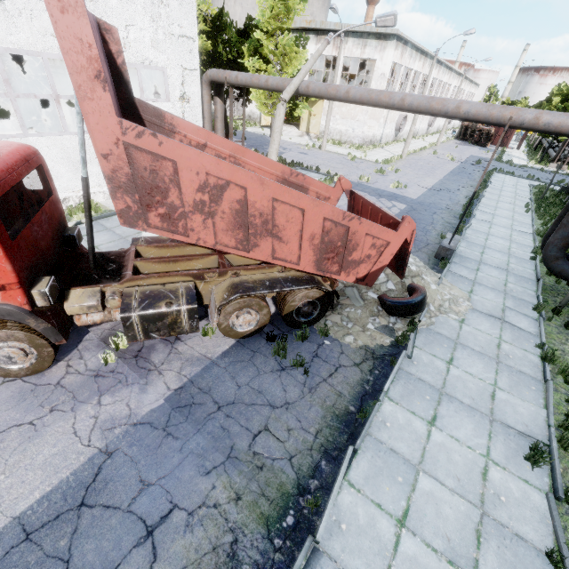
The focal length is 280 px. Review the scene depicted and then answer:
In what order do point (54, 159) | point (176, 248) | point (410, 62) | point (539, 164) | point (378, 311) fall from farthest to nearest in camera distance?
point (539, 164) → point (410, 62) → point (54, 159) → point (378, 311) → point (176, 248)

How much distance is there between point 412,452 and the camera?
524 cm

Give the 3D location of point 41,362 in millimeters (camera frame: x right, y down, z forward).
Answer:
(-4687, 1500, 5484)

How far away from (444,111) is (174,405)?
39.2ft

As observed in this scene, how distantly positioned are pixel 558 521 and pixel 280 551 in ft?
14.4

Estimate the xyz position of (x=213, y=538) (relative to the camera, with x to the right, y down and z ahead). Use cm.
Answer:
(-99, 355, 398)

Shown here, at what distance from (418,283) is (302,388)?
16.8ft

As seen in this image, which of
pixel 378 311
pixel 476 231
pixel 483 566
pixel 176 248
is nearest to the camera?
pixel 483 566

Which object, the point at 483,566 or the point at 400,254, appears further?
the point at 400,254

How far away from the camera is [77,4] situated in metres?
2.95

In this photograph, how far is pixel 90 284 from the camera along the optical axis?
18.6 ft

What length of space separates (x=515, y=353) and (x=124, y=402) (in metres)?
9.53

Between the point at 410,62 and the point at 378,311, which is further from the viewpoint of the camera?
the point at 410,62

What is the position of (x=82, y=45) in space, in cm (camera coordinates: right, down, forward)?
(-223, -263, 313)

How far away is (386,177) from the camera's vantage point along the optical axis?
73.3 feet

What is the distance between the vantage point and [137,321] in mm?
5387

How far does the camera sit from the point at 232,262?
23.3 feet

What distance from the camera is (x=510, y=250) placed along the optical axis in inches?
523

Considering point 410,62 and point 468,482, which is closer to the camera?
point 468,482

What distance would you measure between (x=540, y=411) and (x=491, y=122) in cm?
859

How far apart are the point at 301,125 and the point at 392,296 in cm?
3378

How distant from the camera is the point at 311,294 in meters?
6.85

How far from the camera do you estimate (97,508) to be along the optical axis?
411 cm
